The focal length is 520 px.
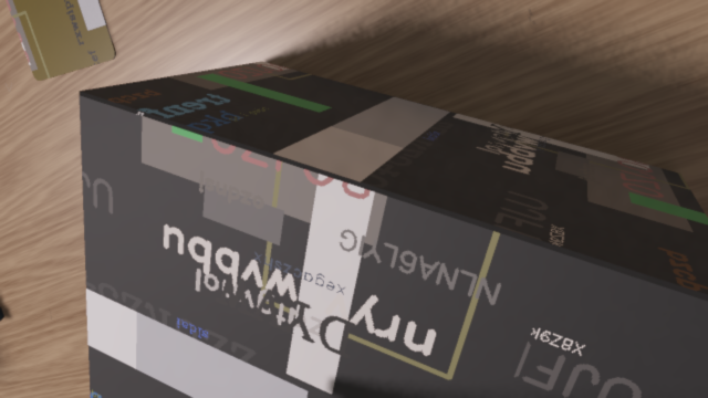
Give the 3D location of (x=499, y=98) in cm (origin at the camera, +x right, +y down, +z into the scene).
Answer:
(4.7, -3.3, 17.0)

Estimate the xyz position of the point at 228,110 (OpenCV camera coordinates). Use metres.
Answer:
(-0.032, -0.023, 0.133)

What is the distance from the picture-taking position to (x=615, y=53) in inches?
6.04

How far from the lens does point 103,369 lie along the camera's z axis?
157 millimetres

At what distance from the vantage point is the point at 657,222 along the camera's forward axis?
0.114m

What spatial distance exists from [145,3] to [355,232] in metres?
0.158

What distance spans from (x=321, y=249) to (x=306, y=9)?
0.351 feet

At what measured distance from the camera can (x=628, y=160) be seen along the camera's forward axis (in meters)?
0.159

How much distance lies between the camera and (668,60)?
14.9 cm

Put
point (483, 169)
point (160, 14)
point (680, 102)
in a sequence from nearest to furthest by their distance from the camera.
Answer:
point (483, 169), point (680, 102), point (160, 14)

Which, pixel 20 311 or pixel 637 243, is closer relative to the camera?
pixel 637 243

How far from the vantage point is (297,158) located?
0.110 m

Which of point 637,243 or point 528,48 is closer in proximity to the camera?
point 637,243

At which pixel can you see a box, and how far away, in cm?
(374, 250), 10.7 cm

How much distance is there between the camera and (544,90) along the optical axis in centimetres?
16.4

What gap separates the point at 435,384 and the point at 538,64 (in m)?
0.104

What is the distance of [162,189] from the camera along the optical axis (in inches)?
4.90

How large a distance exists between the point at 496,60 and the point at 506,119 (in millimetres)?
19
